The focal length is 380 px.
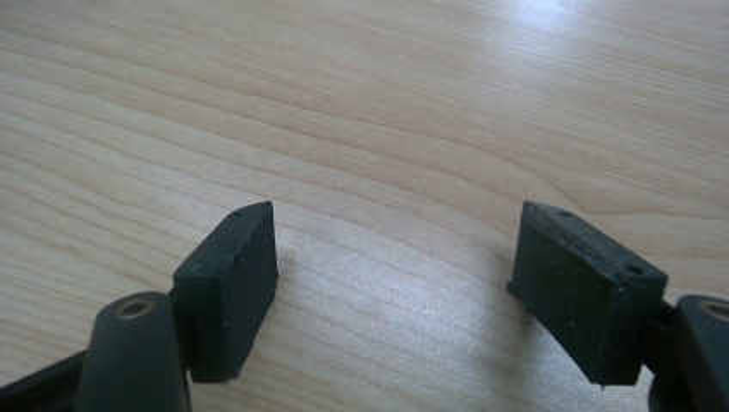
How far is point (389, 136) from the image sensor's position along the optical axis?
0.434 feet

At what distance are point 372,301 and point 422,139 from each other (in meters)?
0.060

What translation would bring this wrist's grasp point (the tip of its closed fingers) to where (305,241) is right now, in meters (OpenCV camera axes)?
(-0.027, 0.004, 0.001)

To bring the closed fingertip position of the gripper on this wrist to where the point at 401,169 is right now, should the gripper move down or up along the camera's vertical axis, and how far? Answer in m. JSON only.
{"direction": "up", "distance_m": 0.019}

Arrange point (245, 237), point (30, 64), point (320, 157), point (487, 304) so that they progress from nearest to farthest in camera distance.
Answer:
point (245, 237) → point (487, 304) → point (320, 157) → point (30, 64)

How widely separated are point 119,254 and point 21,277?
0.027 metres

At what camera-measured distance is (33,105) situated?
0.141 metres

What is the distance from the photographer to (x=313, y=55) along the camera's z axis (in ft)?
0.502

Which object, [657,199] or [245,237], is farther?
[657,199]

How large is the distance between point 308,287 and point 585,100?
123 mm

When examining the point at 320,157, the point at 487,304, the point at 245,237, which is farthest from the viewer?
the point at 320,157

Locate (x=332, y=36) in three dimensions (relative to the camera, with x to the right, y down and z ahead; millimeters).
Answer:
(-13, -72, 159)

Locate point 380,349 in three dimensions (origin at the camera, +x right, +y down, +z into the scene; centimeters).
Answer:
(0.4, 3.8, 9.7)

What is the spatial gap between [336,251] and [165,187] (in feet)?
0.200

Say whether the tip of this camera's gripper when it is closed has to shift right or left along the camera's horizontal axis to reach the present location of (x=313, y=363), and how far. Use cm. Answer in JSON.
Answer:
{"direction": "left", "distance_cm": 2.2}

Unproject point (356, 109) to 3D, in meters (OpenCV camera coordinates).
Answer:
(-0.003, -0.036, 0.139)

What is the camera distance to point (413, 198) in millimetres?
120

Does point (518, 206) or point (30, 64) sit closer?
point (518, 206)

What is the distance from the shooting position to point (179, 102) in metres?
0.141

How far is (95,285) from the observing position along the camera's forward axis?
106 millimetres

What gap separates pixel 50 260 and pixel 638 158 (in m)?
0.191

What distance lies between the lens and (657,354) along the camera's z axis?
2.41 inches

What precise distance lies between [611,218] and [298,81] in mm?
120

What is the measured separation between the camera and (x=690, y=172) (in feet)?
0.408

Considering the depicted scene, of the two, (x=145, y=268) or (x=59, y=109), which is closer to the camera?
(x=145, y=268)

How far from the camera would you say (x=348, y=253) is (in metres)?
0.111

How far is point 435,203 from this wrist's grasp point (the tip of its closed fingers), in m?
0.017
